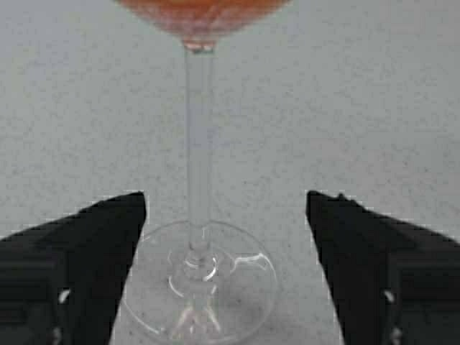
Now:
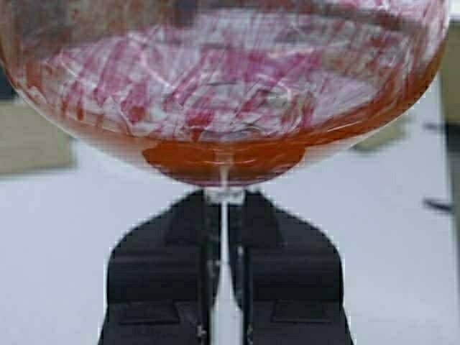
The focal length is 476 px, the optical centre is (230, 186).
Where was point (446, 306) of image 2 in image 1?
out of view
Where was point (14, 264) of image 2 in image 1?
out of view
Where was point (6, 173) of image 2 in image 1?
out of view
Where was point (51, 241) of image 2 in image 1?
out of view
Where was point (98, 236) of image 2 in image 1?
out of view
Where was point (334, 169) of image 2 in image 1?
out of view
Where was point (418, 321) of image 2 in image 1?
out of view
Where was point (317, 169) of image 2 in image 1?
out of view
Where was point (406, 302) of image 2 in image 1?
out of view
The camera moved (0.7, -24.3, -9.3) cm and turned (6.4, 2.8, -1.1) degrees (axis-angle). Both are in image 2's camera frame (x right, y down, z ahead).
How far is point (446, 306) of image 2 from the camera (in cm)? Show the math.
Match in image 1: out of view, so can't triangulate
Estimated depth ≈ 56.7 cm
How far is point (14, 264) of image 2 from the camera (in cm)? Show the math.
Match in image 1: out of view, so can't triangulate
Estimated depth ≈ 58.6 cm
